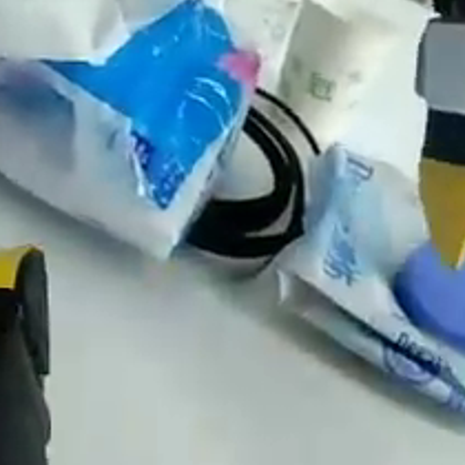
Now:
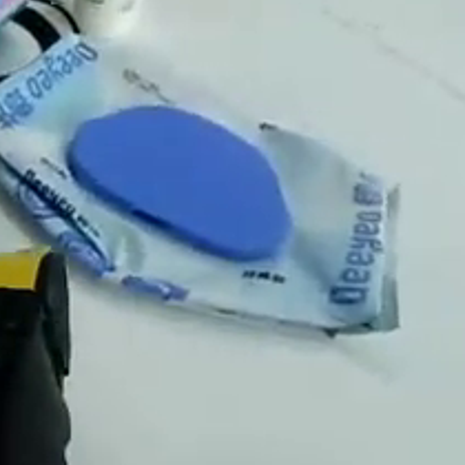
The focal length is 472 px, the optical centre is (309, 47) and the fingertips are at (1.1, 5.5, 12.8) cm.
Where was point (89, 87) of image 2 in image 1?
[379, 213]
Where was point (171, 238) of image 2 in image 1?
out of view
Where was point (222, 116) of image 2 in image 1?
out of view
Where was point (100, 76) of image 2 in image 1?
[384, 199]
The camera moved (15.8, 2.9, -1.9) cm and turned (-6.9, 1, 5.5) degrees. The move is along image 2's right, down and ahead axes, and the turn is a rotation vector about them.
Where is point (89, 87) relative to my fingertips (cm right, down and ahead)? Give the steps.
In image 1: (379, 213)
Lens distortion: too large to triangulate
Estimated depth ≈ 24.4 cm
Right of the camera ≈ -12.4 cm
Down from the camera ≈ 2.3 cm
Offset = (right, down, depth) - fingertips = (-12.4, 2.3, 24.4) - (1.1, 5.5, 12.8) = (-13.5, -3.2, 11.6) cm
If I closed now, would that point be between the fingertips? no
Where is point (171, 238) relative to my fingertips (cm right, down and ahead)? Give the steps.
In image 1: out of view, so can't triangulate
Estimated depth ≈ 18.9 cm
Right of the camera ≈ -6.1 cm
Down from the camera ≈ 8.4 cm
Offset = (right, down, depth) - fingertips = (-6.1, 8.4, 18.9) - (1.1, 5.5, 12.8) = (-7.2, 2.9, 6.1) cm
If I closed now, would that point be between the fingertips? no
